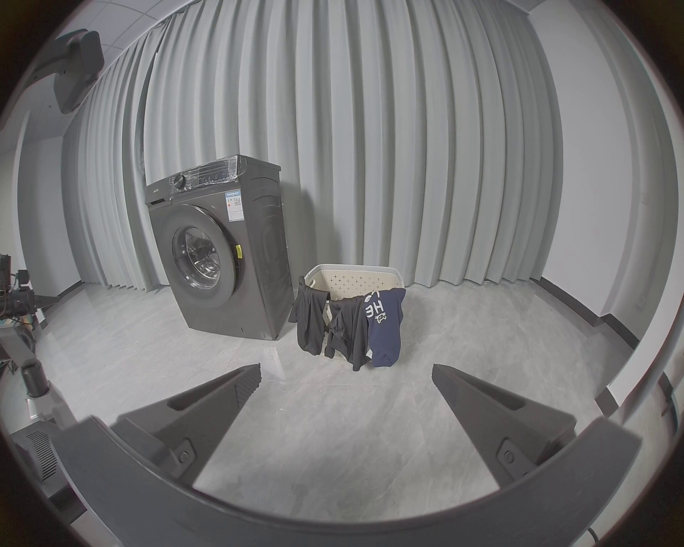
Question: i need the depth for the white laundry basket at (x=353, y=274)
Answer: 85.1 centimetres

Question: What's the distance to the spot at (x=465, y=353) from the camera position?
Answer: 73.5 centimetres

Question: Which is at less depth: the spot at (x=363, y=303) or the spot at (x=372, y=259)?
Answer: the spot at (x=363, y=303)

